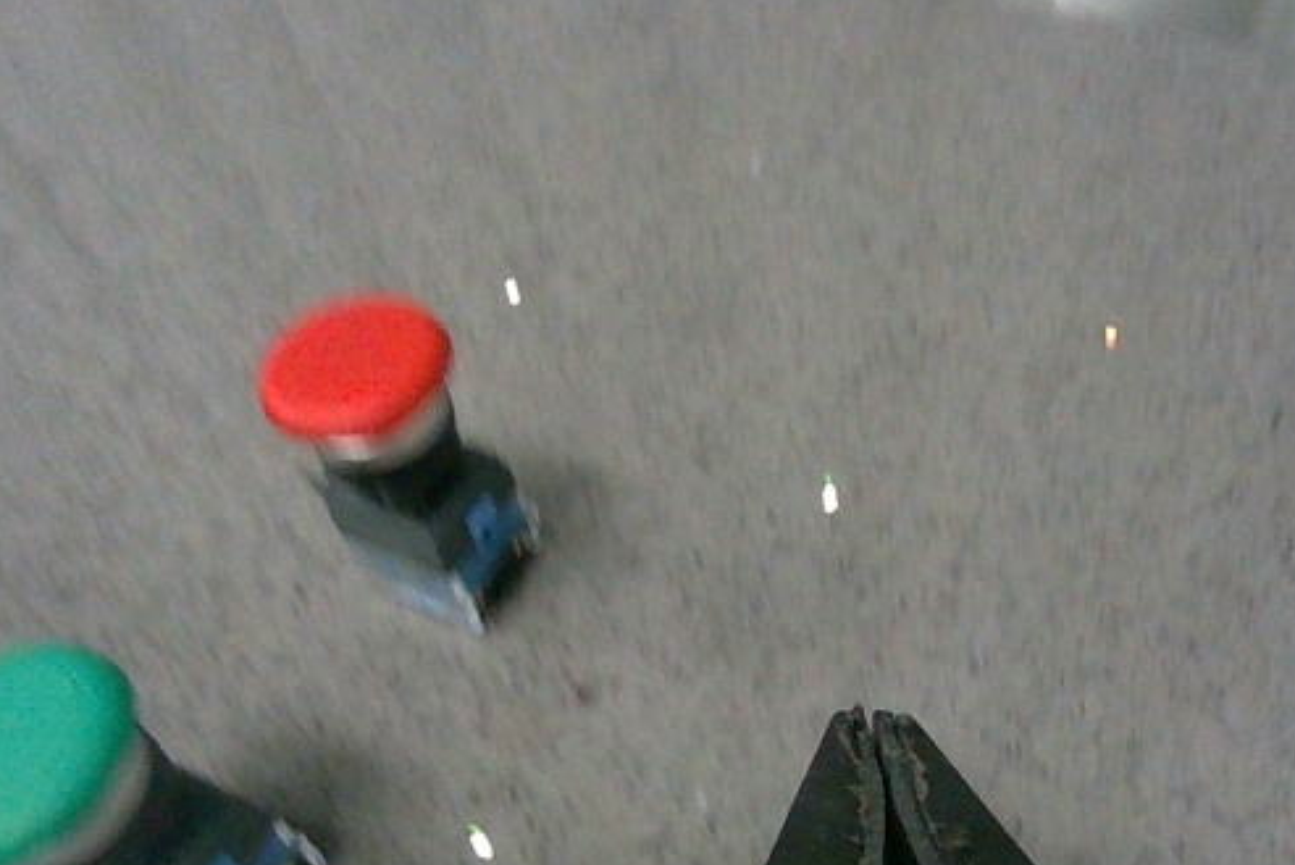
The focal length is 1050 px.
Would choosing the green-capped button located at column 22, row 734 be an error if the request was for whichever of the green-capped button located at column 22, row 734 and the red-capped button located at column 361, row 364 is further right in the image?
yes
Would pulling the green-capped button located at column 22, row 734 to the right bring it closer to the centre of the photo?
yes
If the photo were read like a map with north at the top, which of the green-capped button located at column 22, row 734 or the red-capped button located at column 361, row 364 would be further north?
the red-capped button
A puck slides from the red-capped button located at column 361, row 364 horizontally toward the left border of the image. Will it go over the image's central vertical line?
no
